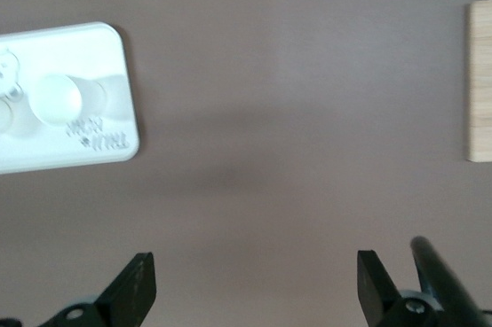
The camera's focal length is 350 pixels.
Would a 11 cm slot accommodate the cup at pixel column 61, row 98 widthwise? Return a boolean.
True
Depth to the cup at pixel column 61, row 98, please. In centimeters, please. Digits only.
48.7
